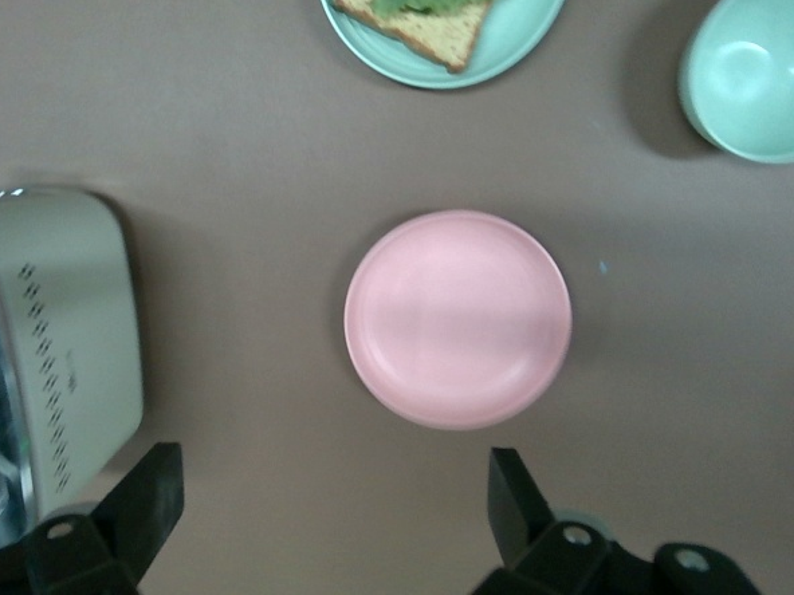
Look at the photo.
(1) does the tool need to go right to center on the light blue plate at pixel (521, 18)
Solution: yep
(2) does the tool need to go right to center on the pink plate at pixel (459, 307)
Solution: yep
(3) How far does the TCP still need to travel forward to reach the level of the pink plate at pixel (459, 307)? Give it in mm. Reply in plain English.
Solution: The pink plate at pixel (459, 307) lies ahead of the gripper tips, along the gripper axis, by 319 mm.
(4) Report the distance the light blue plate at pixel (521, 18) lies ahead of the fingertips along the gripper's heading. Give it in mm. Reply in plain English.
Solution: Moving straight along its axis, the tool tip reaches the level of the light blue plate at pixel (521, 18) after 274 mm.
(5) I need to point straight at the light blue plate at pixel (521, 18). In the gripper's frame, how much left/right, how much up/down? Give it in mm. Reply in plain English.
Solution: The alignment correction needed for the light blue plate at pixel (521, 18) in the gripper's frame is 132 mm to the right and 249 mm up.
